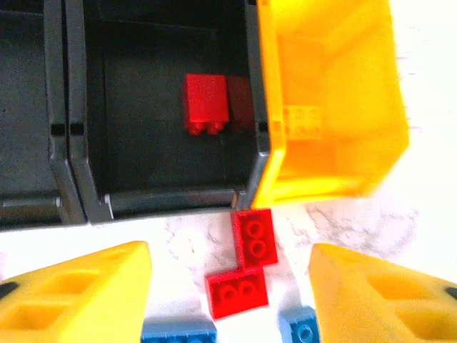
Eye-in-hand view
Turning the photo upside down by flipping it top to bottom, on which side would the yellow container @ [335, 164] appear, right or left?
Right.

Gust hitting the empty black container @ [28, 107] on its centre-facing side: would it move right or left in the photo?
Left.

